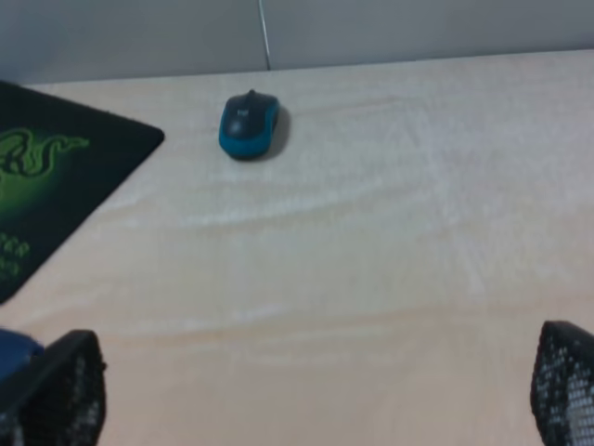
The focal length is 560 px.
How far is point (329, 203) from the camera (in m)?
0.518
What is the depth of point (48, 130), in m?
0.627
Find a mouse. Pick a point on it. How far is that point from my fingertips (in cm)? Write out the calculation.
Where the fingertips would meet: pixel (316, 370), depth: about 12.0 cm
Mouse: pixel (248, 124), depth: about 55.0 cm
Ahead = object depth - fingertip depth = 55.0 - 12.0 = 43.0 cm
Right of the fingertips: about -5.0 cm
Down from the fingertips: about -13.1 cm
Distance = sqrt(ahead^2 + right^2 + down^2) = sqrt(43.0^2 + (-5.0)^2 + (-13.1)^2) = 45.2 cm
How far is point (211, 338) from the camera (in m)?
0.436
